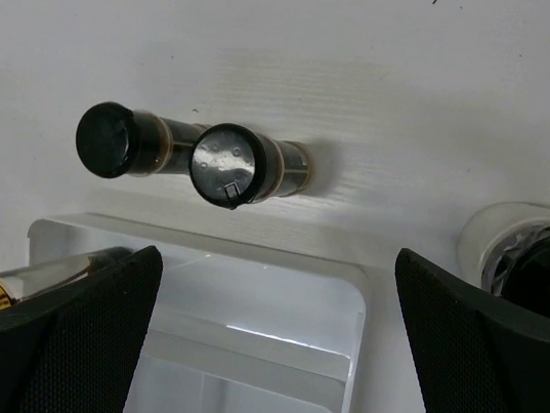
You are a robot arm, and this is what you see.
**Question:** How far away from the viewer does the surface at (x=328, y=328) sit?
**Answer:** 28.9 centimetres

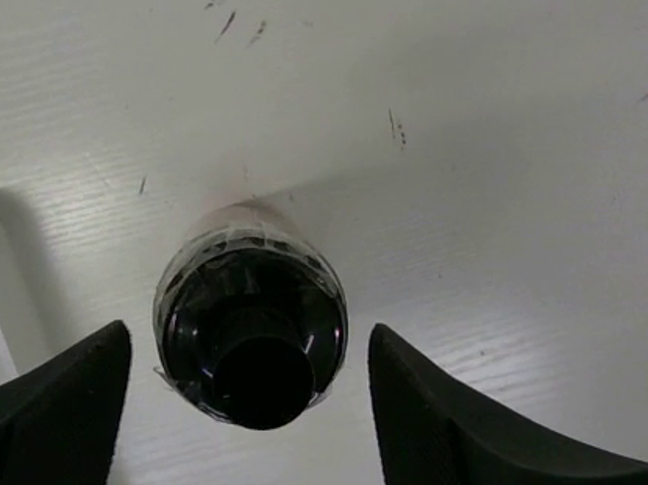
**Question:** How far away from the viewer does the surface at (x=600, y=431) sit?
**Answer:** 32.1 centimetres

